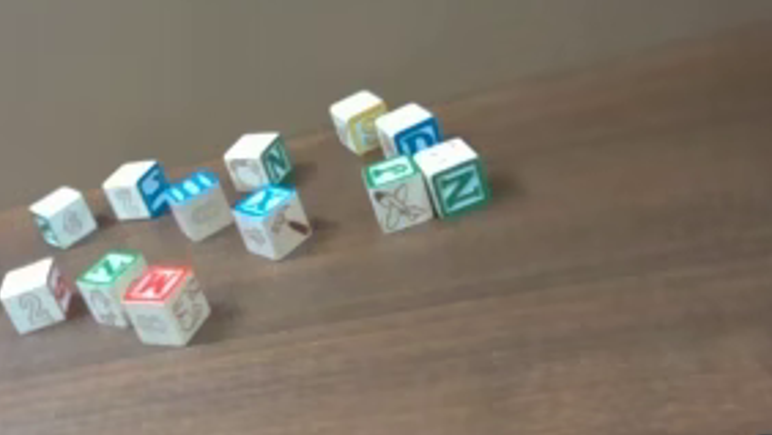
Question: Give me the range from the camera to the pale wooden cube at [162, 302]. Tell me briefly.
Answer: In this image, the depth of the pale wooden cube at [162, 302] is roughly 0.455 m.

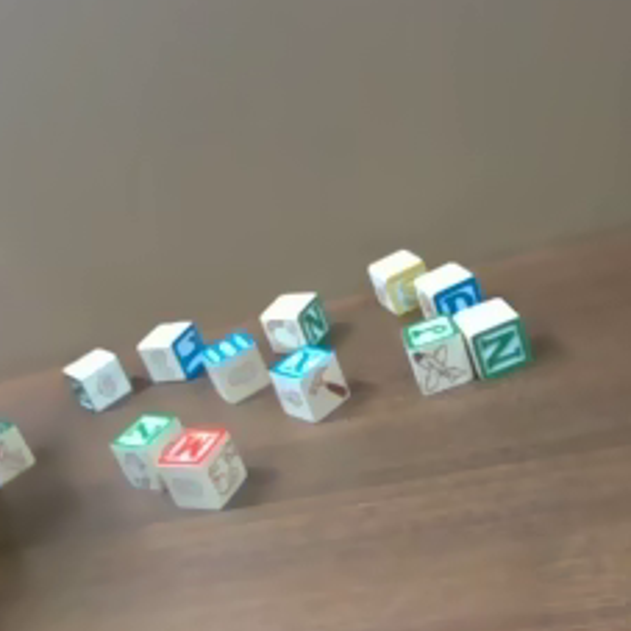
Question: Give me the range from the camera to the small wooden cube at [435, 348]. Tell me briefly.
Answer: In this image, the depth of the small wooden cube at [435, 348] is roughly 0.485 m.

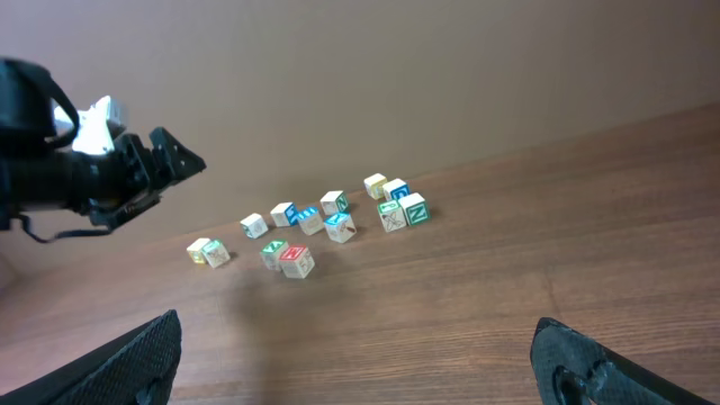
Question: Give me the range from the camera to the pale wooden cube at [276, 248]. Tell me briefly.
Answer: In this image, the depth of the pale wooden cube at [276, 248] is roughly 0.495 m.

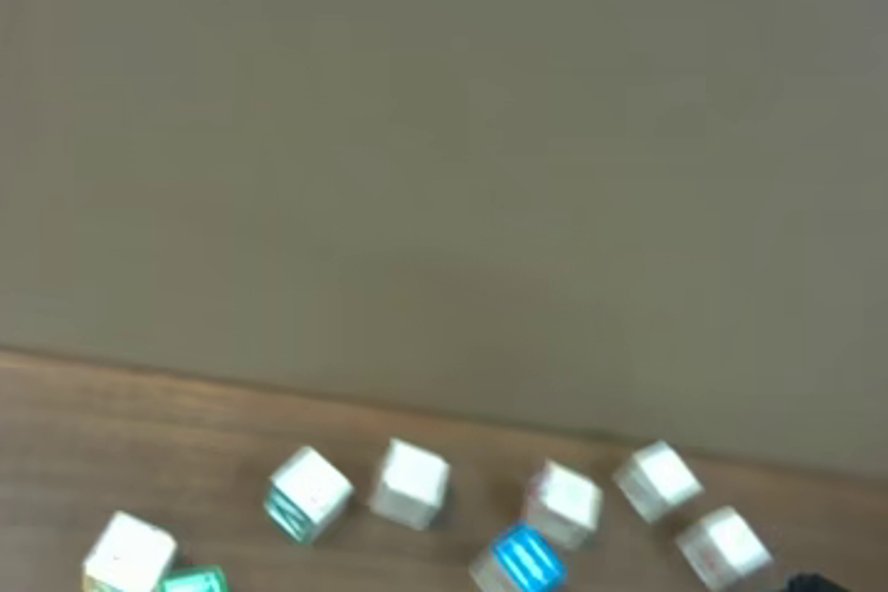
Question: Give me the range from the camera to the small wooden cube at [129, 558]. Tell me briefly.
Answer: In this image, the depth of the small wooden cube at [129, 558] is roughly 0.357 m.

